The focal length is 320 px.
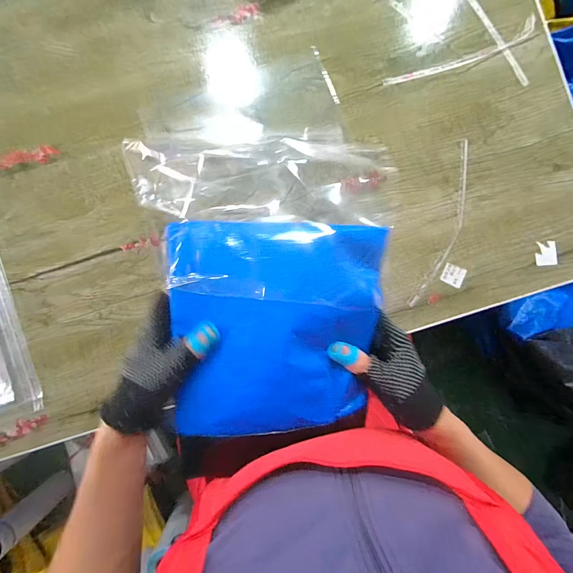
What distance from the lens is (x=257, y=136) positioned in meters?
0.432

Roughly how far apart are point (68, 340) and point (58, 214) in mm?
167

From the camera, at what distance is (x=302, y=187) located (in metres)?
0.430

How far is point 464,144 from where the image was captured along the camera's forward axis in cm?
44.2

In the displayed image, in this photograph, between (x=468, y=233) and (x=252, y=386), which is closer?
(x=252, y=386)

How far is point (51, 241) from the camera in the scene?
1.374 feet

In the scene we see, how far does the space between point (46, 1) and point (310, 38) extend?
1.182 ft

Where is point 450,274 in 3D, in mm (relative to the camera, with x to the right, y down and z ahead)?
(224, -16, 433)

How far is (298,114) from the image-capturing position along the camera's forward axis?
44.2cm

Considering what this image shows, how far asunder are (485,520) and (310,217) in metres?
0.347

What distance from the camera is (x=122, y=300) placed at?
1.387 ft

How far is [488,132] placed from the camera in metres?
0.444

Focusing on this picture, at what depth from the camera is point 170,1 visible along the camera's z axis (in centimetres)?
44.0

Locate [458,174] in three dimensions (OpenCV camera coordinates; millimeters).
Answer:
(237, -155, 439)

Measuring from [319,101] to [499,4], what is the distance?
301 mm

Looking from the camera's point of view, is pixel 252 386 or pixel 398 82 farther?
pixel 398 82

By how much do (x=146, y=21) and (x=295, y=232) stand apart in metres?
0.404

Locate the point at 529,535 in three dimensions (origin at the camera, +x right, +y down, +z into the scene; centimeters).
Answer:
(15.8, 16.3, 20.8)

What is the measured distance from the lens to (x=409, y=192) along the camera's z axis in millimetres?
435

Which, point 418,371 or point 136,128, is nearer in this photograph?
point 418,371

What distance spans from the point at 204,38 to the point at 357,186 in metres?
0.296
